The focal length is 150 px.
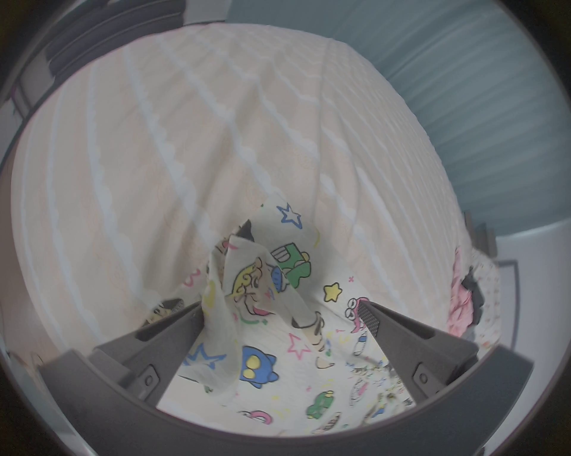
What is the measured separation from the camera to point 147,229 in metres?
0.106

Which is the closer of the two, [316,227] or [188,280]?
[188,280]

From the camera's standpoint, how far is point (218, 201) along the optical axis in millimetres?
135

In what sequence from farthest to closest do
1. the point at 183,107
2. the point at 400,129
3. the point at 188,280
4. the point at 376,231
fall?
the point at 400,129 > the point at 376,231 > the point at 183,107 > the point at 188,280

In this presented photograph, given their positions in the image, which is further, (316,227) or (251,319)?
(316,227)

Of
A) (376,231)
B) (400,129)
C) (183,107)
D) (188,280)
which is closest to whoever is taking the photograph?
(188,280)

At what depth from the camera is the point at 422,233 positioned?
0.298 meters

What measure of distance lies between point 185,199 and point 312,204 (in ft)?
0.428

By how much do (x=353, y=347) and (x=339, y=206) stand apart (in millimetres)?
182

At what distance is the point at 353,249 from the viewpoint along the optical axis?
19.1 cm

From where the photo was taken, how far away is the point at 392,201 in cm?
25.6

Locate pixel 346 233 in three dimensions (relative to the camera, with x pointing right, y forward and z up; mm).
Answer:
(80, 190, -7)

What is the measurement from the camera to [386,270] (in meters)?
0.215

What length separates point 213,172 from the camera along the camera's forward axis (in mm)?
137

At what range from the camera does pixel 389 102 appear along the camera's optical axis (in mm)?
424

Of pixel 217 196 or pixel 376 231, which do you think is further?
pixel 376 231

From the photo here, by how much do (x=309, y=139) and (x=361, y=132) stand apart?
0.157 meters

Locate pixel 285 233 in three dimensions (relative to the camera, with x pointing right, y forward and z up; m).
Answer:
(0.001, 0.141, -0.005)

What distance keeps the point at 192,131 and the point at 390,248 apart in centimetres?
32.3

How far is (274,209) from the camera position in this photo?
0.142 metres

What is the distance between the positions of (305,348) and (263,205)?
14.3 cm

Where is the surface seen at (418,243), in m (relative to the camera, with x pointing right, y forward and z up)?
(0.305, 0.281, -0.034)

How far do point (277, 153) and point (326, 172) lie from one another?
0.071 meters
